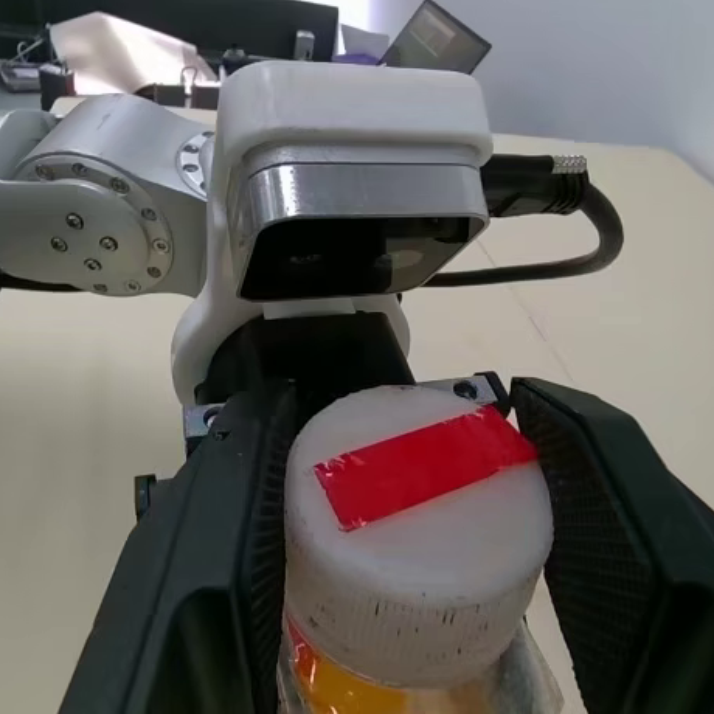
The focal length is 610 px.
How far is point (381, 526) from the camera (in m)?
0.078
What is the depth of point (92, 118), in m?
0.192
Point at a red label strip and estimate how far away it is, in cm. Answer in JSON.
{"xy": [373, 481], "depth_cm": 8.2}
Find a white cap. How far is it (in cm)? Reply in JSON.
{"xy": [415, 598], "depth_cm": 7.2}
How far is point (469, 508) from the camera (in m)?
0.081
